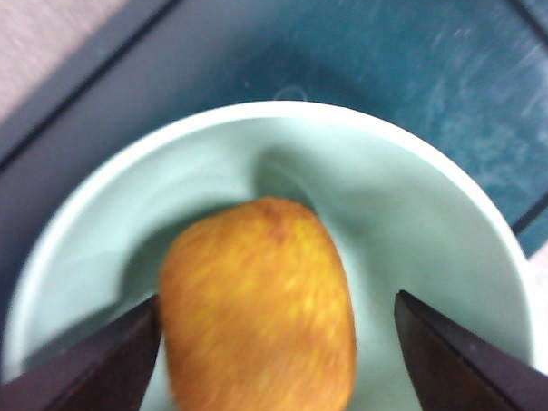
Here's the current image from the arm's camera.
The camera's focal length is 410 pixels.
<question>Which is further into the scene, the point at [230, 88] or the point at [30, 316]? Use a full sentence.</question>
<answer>Given the point at [230, 88] and the point at [30, 316], the farther one from the lens is the point at [230, 88].</answer>
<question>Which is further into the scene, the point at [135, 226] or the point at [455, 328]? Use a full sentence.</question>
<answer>Given the point at [135, 226] and the point at [455, 328], the farther one from the lens is the point at [135, 226].</answer>
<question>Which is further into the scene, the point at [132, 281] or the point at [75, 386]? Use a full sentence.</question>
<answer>Given the point at [132, 281] and the point at [75, 386], the farther one from the lens is the point at [132, 281].</answer>
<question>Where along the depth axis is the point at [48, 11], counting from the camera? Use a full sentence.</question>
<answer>The camera is separated from the point at [48, 11] by 6.1 in.</answer>
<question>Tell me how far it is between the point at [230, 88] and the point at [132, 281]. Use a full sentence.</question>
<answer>The 3D distance between the point at [230, 88] and the point at [132, 281] comes to 3.0 in.</answer>
